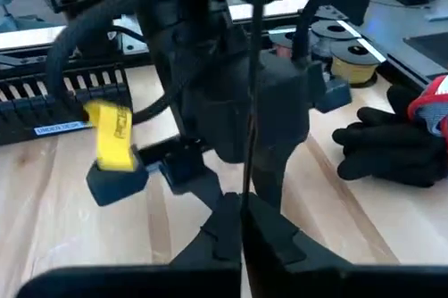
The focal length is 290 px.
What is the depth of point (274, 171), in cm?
20.1
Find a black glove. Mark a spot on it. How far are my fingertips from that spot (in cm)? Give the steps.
Where the fingertips would meet: pixel (244, 208), depth: about 10.9 cm
Black glove: pixel (394, 152), depth: about 23.5 cm
Ahead = object depth - fingertip depth = 23.5 - 10.9 = 12.6 cm
Right of the fingertips: about 13.6 cm
Down from the fingertips: about -2.5 cm
Total distance = sqrt(ahead^2 + right^2 + down^2) = sqrt(12.6^2 + 13.6^2 + (-2.5)^2) = 18.7 cm
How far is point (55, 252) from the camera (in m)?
0.223
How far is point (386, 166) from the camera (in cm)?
23.6
